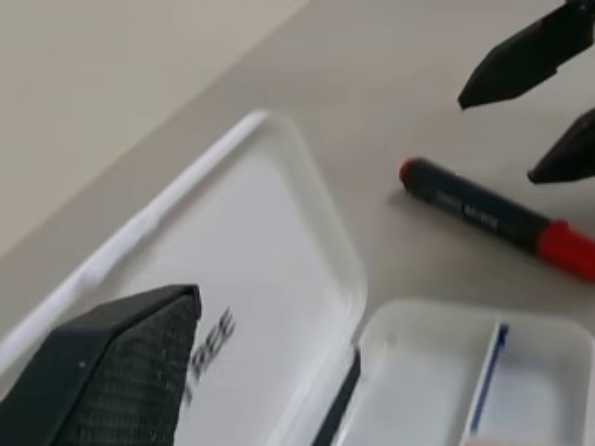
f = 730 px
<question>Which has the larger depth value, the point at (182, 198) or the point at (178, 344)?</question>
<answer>point at (182, 198)</answer>
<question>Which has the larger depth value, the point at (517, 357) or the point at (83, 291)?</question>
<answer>point at (517, 357)</answer>
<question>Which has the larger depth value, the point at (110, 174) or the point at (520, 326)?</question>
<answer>point at (110, 174)</answer>
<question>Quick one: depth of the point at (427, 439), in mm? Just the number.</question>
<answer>240</answer>
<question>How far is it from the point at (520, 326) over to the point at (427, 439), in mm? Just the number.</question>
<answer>63</answer>
